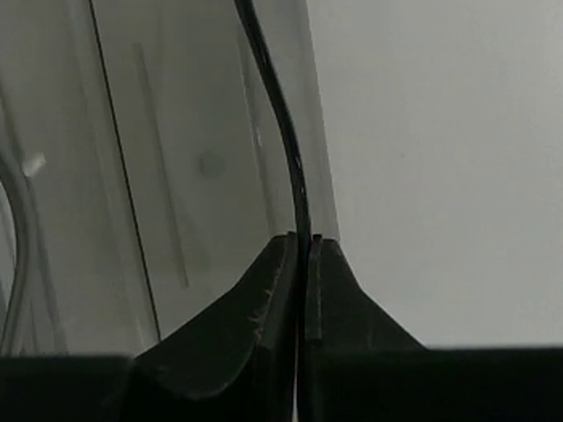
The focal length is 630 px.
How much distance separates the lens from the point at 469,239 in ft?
0.71

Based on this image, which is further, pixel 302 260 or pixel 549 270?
pixel 549 270

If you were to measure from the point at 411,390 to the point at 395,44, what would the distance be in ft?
0.61

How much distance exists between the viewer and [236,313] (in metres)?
0.10

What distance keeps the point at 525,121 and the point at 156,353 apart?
0.16 meters

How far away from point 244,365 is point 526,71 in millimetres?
160

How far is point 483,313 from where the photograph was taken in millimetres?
225

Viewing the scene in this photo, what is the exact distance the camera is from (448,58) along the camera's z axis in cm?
20.1

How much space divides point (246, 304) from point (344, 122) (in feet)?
0.42

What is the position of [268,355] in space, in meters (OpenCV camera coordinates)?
(-0.002, 0.018, 0.083)

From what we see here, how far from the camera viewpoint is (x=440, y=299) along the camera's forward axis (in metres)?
0.23

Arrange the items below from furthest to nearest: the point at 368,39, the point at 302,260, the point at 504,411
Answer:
the point at 368,39 > the point at 302,260 > the point at 504,411

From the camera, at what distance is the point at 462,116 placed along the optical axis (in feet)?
0.67

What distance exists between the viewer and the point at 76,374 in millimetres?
35

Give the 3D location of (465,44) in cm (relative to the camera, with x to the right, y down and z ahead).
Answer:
(6.0, -5.4, 19.8)

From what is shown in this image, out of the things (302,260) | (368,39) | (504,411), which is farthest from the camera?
(368,39)

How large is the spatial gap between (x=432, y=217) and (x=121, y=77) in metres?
0.11

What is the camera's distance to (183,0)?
183mm

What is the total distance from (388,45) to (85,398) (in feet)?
0.62

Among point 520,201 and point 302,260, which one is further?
point 520,201

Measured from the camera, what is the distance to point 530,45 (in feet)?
0.63

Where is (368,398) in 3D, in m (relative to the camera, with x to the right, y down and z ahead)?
(0.005, 0.010, 0.033)
